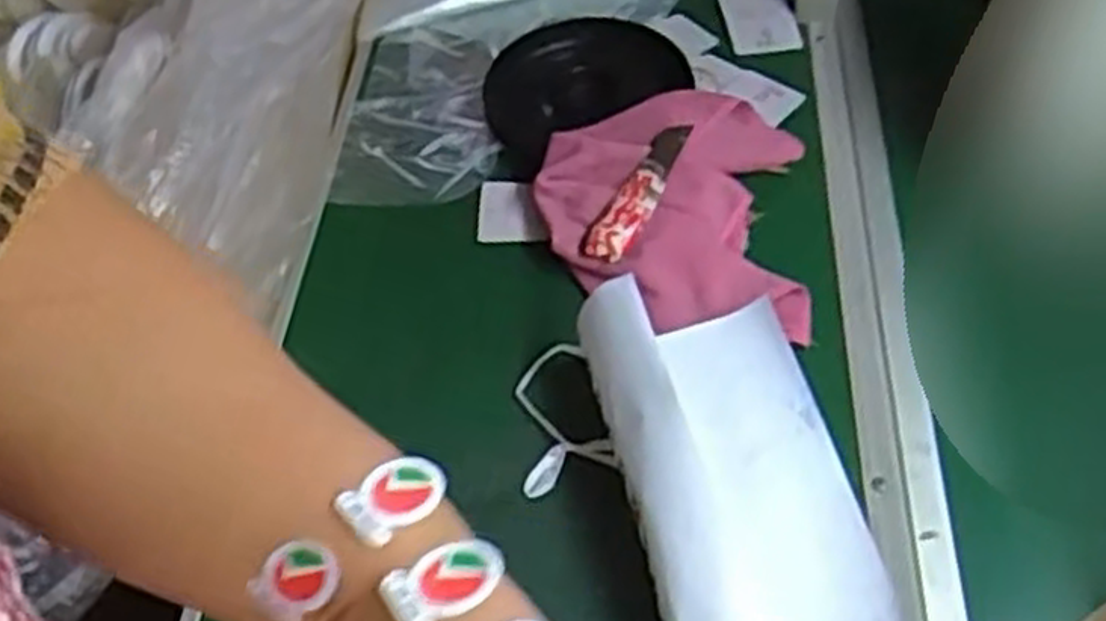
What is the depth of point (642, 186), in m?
0.679
